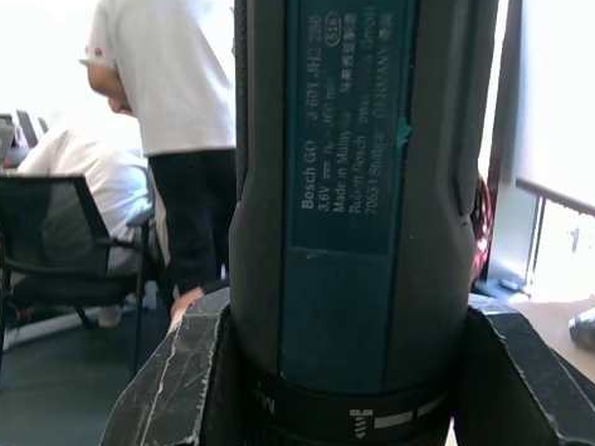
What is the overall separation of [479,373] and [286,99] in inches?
1.92

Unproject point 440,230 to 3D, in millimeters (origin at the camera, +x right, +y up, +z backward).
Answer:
(19, -1, -65)

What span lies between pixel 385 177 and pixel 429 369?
0.098 ft

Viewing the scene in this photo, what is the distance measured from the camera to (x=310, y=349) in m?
0.069

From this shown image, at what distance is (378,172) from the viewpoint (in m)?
0.062

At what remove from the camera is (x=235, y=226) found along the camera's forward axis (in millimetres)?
72

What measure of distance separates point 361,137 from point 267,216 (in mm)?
16

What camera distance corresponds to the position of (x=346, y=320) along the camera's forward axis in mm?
67

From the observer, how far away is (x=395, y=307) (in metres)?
0.066

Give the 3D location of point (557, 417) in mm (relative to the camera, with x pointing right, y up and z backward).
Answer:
(31, -23, -57)

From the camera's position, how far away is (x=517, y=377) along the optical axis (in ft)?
0.204

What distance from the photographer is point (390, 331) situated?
0.219 feet

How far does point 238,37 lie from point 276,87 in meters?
0.010

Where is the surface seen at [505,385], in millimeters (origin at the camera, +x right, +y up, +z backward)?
(28, -22, -65)

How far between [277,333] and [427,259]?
2.3 cm

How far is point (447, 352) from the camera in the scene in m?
0.073

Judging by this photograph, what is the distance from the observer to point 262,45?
0.063m

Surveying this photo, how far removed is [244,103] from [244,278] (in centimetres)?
2.4
